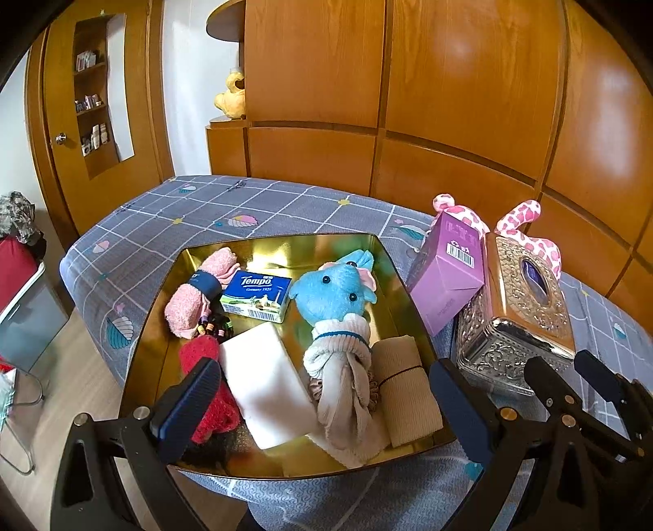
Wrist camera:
Give me the difference in range between the point at [539, 288] and the point at [500, 449], the first being farther.
A. 15.2 cm
B. 22.4 cm
=> A.
Estimate the distance between the camera and the point at [350, 159].
A. 55.1 cm
B. 29.8 cm
C. 16.1 cm
D. 102.0 cm
=> A.
distance from the point at [446, 355] to the point at [370, 220]?
A. 16.1 cm
B. 8.6 cm
C. 30.2 cm
=> C.
Find the distance between the point at [446, 355] and the camera.
A. 36.2 cm
B. 25.3 cm
C. 17.7 cm
=> B.
